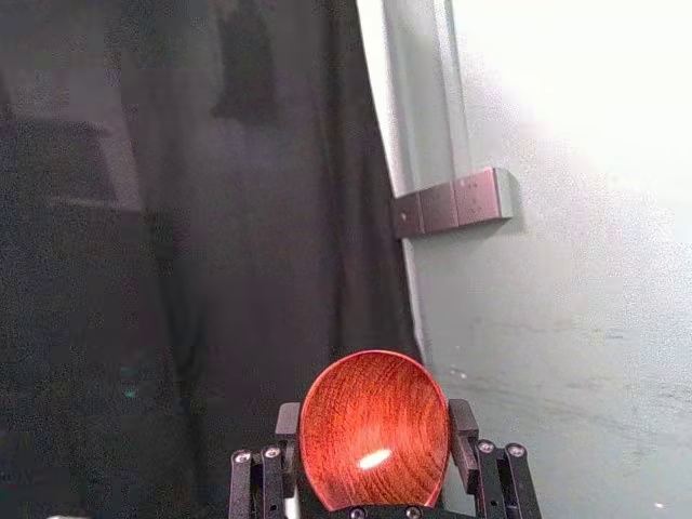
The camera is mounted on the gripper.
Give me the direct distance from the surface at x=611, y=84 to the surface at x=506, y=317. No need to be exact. About 40 cm apart.
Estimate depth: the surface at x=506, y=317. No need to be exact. Looks like 76 cm.
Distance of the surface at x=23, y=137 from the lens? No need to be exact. It's about 68 cm away.
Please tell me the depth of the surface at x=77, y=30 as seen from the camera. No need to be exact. Roughly 72 cm.
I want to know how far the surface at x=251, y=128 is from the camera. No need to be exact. Close to 85 cm.
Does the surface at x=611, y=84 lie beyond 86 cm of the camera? No.
